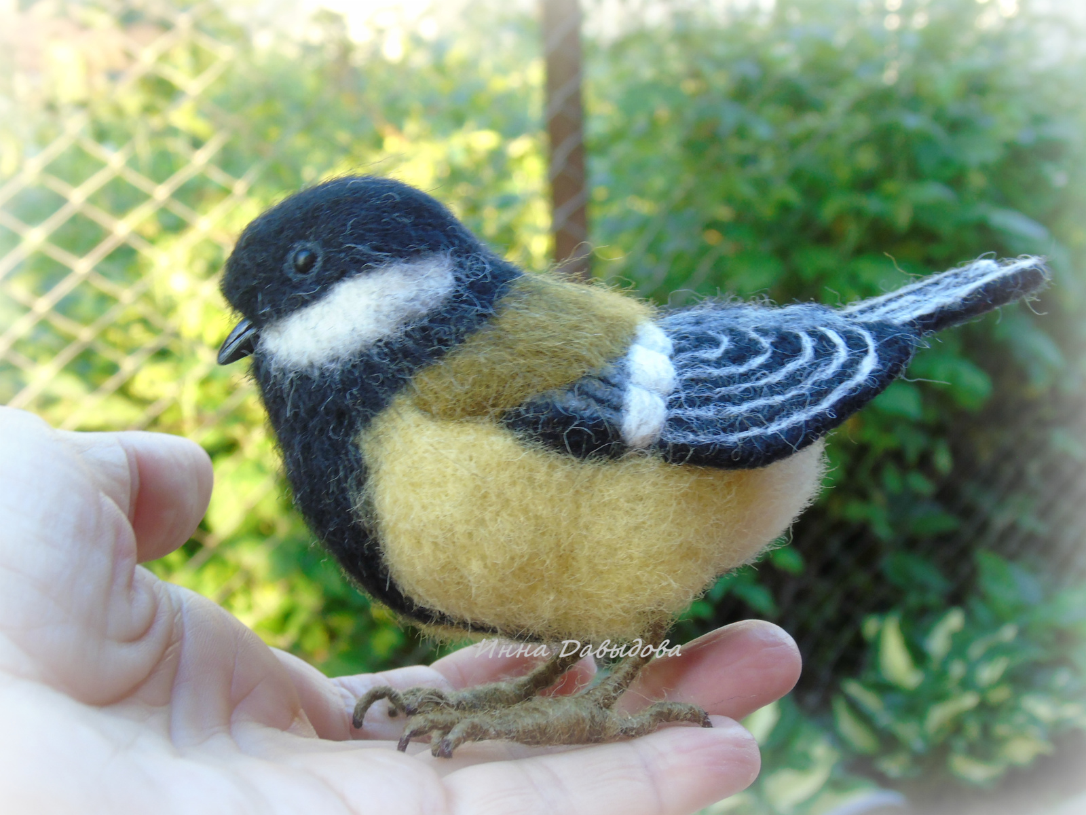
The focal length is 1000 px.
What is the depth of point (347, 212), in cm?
16.2
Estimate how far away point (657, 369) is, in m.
0.162
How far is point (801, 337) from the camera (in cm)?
16.9
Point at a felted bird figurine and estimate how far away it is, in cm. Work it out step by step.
Pixel: (544, 432)
Opposite edges: (218, 360), (1026, 295)
Apparent size = sqrt((1026 - 218)**2 + (360 - 295)**2) = 811 px
Actual size ~ 13.0 cm
Depth = focal length * actual size / apparent size = 1000 * 13.0 / 811 = 16.0 cm
